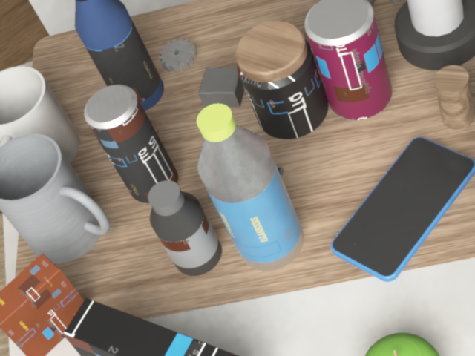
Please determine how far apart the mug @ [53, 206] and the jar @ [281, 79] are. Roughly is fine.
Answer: 0.25 m
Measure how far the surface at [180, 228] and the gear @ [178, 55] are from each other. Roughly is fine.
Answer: 0.29 m
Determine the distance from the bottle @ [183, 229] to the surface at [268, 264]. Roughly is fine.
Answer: 0.09 m
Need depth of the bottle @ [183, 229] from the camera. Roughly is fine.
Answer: 1.00 m
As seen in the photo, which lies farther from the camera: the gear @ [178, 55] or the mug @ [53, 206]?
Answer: the gear
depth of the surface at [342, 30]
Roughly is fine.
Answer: 1.02 m
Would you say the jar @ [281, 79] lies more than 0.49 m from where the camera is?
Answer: yes
